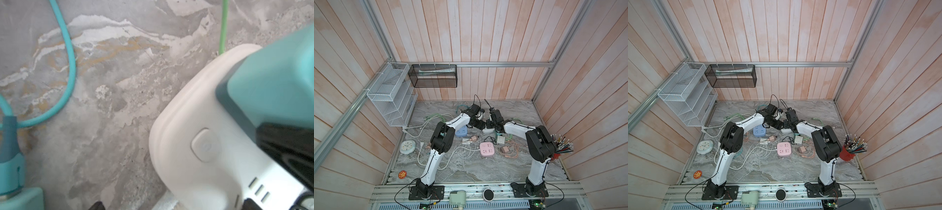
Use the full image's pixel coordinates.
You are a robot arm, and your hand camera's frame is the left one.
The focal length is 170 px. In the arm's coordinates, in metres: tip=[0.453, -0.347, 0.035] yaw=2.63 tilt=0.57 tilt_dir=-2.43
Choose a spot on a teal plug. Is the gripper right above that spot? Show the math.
Teal plug: at (286, 85)
Where the gripper would land: (164, 192)
Offset right in the picture ~ 0.025 m
Offset up in the picture ~ 0.056 m
Picture right, in the arm's axes = (cos(yaw), sin(yaw)) = (cos(2.63), sin(2.63)) = (-0.872, 0.490)
Picture up, in the arm's axes = (-sin(yaw), cos(yaw)) = (-0.490, -0.872)
Move = offset right * picture right + offset up * picture up = 0.025 * (-0.872, 0.490) + 0.056 * (-0.490, -0.872) = (-0.049, -0.037) m
Target = tip + move = (0.453, -0.347) + (-0.049, -0.037) = (0.404, -0.384) m
Distance to move = sqrt((-0.049)**2 + (-0.037)**2) = 0.061 m
Lined up (within 0.02 m)? 0.061 >= 0.02, so no
